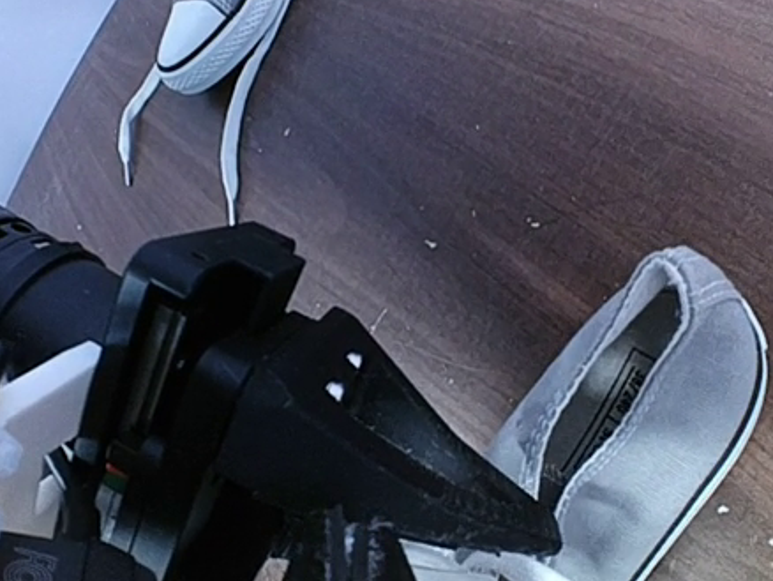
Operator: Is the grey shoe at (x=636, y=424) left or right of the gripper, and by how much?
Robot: right by 0.076 m
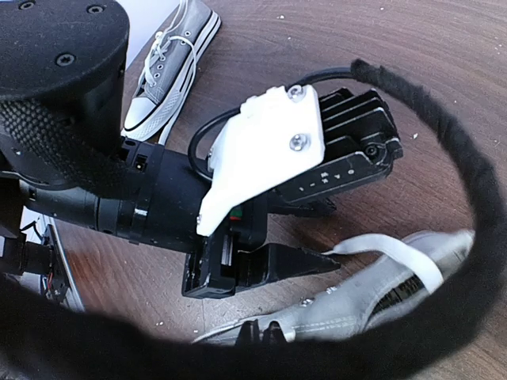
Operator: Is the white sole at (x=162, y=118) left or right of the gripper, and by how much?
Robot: left by 0.130 m
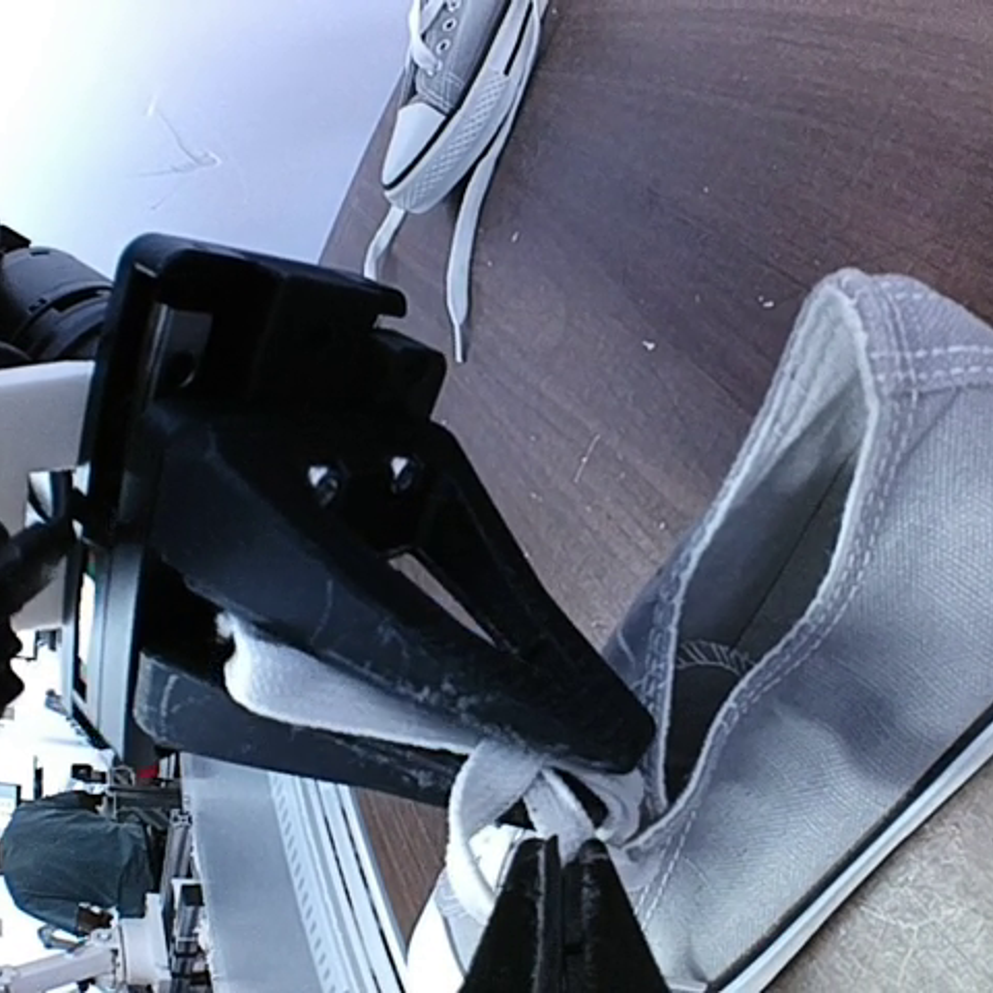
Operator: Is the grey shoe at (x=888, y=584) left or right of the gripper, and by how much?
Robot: right by 0.050 m
